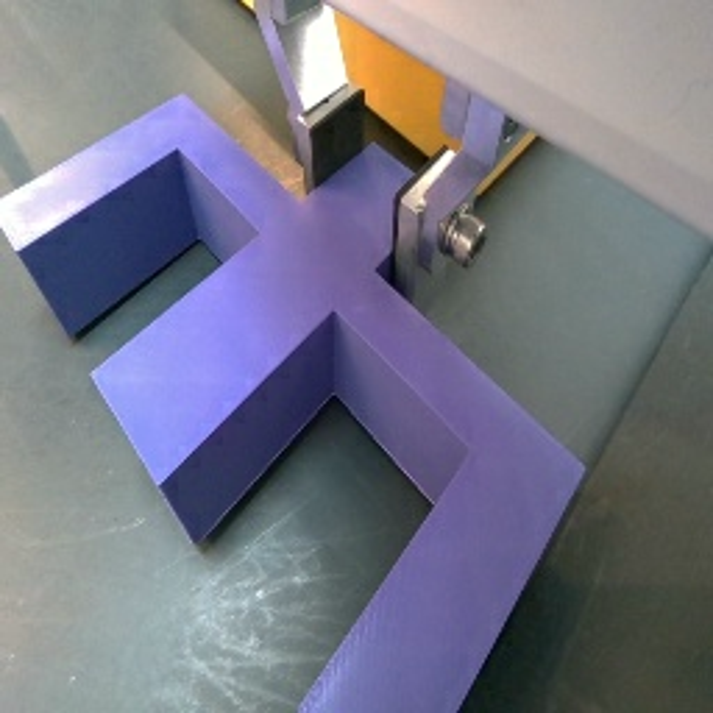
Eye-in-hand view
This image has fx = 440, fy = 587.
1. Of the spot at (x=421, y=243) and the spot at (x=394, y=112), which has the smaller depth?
The spot at (x=421, y=243)
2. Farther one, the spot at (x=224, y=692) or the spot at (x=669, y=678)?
The spot at (x=224, y=692)
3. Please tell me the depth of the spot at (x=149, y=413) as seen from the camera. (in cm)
10.8 cm
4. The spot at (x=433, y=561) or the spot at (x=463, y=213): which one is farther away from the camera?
The spot at (x=463, y=213)
